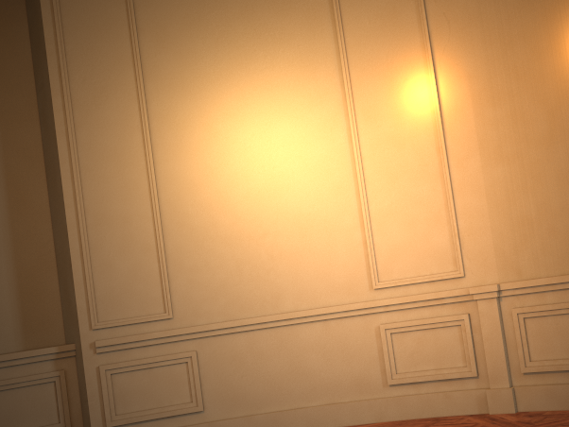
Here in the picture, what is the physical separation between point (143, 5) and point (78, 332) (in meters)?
2.50

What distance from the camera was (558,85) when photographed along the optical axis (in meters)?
5.33

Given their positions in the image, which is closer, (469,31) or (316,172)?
(469,31)

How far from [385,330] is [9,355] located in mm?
2672

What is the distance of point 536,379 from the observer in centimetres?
550

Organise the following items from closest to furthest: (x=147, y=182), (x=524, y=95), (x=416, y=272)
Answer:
(x=524, y=95) < (x=416, y=272) < (x=147, y=182)

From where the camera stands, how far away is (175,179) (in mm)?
6488

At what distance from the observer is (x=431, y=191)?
597cm

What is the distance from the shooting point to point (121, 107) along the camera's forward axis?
6519 mm

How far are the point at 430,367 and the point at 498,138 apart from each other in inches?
67.3

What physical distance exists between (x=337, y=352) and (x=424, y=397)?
2.40 feet

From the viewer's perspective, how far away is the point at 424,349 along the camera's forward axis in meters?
5.97

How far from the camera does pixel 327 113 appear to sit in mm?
6342

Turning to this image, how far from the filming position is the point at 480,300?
5.70 m

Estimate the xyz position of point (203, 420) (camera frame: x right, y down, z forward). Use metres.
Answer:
(-0.59, 1.53, 6.31)

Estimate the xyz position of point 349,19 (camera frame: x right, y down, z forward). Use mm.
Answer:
(488, -1457, 6312)

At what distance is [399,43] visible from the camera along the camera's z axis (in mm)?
6123

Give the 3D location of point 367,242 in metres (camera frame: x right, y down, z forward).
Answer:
(0.61, 0.21, 6.16)

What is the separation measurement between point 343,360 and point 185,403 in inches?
47.3

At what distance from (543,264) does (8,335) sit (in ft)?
13.0

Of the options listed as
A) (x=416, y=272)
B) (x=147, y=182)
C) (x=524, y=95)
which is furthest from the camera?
(x=147, y=182)

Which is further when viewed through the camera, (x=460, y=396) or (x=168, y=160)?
(x=168, y=160)
